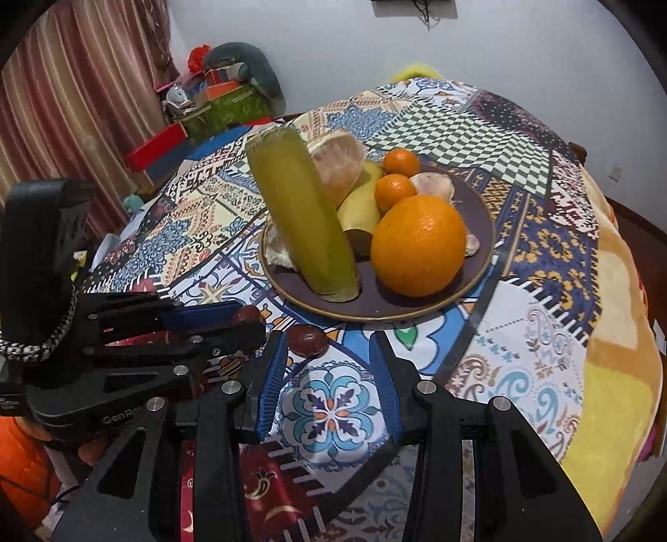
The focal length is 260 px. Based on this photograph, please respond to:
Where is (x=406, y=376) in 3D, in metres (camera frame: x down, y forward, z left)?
(0.036, 0.086, -0.029)

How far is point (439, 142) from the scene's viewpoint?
305 millimetres

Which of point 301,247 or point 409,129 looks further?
point 409,129

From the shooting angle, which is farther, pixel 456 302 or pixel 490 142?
pixel 490 142

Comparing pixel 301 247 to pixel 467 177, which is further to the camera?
pixel 467 177

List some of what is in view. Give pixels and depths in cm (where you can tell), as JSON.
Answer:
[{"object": "striped curtain", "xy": [79, 91]}, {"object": "banana", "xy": [360, 204], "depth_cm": 18.5}, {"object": "loose fruit", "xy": [307, 340], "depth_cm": 14.8}]

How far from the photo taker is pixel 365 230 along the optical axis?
0.566 ft

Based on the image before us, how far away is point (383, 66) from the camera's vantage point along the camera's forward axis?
100.4cm

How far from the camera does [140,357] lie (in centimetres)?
9.2

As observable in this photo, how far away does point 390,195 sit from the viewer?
0.171 meters

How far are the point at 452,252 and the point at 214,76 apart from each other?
1.765 m

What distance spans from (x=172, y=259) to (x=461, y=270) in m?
0.258

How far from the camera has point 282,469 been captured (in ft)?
0.340

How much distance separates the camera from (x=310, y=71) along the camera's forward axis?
1.184 m

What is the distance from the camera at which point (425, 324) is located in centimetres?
14.4

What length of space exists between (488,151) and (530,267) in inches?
8.52

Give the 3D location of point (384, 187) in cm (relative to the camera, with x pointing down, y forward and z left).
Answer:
(-6.4, 17.4, -4.2)

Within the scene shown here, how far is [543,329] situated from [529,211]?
5.42 inches
